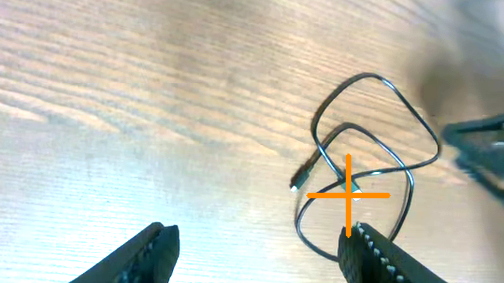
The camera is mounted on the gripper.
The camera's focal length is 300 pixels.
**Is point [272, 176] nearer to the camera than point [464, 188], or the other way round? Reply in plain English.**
Of point [464, 188] and point [272, 176], the camera is closer to point [272, 176].

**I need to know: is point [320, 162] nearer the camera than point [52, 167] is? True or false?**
False

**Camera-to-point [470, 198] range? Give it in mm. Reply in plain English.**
Judging by eye, point [470, 198] is 417 millimeters from the camera.

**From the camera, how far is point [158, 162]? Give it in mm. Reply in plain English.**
The photo places point [158, 162] at a depth of 296 millimeters.

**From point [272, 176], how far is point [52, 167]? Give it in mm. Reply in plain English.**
The 3D distance between point [272, 176] and point [52, 167] comes to 208 millimeters.

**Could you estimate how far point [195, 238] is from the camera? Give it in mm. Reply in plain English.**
Point [195, 238] lies at roughly 308 millimeters from the camera.

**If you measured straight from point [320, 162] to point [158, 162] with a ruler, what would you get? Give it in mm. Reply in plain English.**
The Euclidean distance from point [320, 162] to point [158, 162] measures 176 millimeters.

